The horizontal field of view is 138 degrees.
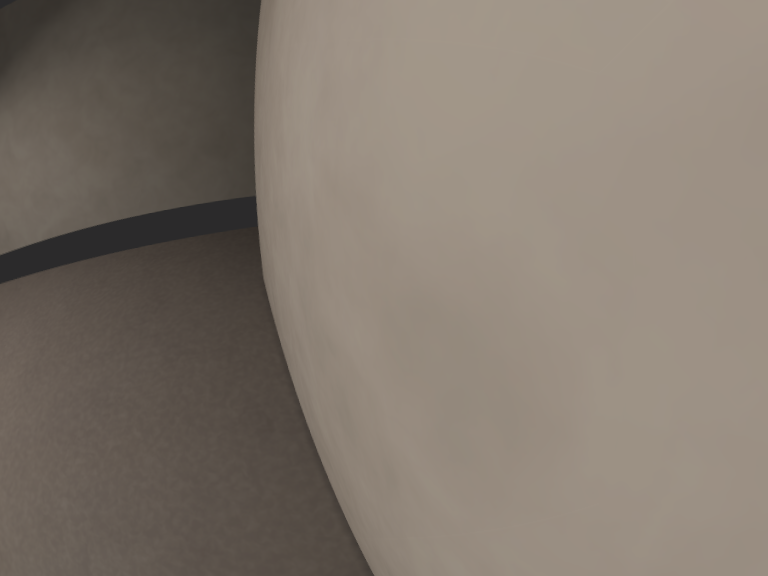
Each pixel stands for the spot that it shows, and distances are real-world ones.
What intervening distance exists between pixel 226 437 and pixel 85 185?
349.1 cm

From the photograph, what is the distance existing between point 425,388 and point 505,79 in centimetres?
27.6

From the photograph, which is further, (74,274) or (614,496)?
(74,274)

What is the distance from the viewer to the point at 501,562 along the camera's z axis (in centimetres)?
21.8

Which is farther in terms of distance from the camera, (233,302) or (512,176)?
(233,302)

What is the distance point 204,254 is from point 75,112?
2.443 meters

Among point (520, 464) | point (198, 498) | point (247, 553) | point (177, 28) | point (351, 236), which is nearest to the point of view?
point (520, 464)

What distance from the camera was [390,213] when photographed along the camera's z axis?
31.2cm

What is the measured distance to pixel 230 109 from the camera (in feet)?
9.376

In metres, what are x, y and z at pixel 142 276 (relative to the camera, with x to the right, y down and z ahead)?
(-2.092, -0.100, 2.204)

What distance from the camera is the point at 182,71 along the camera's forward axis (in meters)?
2.324

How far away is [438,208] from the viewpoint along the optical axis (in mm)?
239

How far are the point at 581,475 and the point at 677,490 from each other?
2.57 inches

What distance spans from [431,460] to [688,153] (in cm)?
35.6

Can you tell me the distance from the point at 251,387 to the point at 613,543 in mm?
1817

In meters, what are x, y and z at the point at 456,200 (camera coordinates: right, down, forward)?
(0.052, -0.063, 0.218)

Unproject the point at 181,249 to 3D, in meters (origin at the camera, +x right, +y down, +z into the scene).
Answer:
(-1.917, -0.365, 2.579)

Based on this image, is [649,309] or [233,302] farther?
[233,302]

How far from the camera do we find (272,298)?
74.04 inches

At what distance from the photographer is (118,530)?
2.623ft

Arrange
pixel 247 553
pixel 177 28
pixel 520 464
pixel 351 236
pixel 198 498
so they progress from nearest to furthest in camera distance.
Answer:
pixel 520 464 < pixel 351 236 < pixel 247 553 < pixel 198 498 < pixel 177 28

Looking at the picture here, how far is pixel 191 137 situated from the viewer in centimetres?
283.2

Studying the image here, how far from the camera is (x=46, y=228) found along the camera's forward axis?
2.330 m
